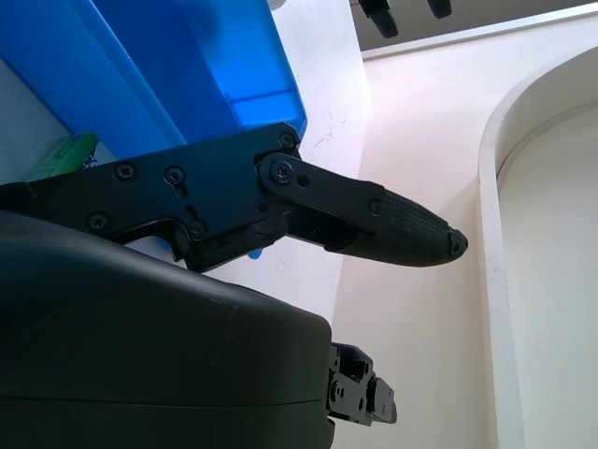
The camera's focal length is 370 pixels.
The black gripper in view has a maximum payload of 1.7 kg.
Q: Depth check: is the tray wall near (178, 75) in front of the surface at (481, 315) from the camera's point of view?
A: Yes
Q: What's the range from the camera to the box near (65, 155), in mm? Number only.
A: 184
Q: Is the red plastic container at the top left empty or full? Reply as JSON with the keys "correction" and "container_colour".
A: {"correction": "The plastic container at the top left is not red, and not enough of its inside is visible to say if it is empty or full.", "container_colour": "blue"}
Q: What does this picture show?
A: A black robot gripper reaches across the view, with a plastic container behind it and a white surface with a raised, curved rim to the right.
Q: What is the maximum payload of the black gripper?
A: 1.7 kg
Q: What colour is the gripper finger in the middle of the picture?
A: The gripper finger is black.
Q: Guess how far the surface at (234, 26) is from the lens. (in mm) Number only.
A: 286
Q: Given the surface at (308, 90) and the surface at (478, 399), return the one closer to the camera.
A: surface at (308, 90)
